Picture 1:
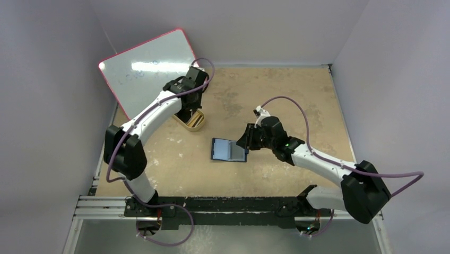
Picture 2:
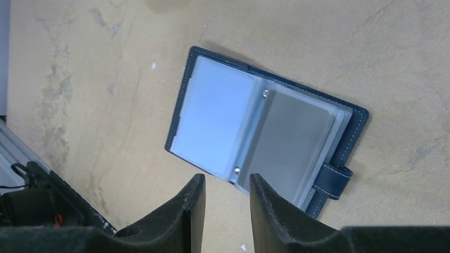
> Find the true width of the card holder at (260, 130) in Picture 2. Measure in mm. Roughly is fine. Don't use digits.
Ninety-nine millimetres
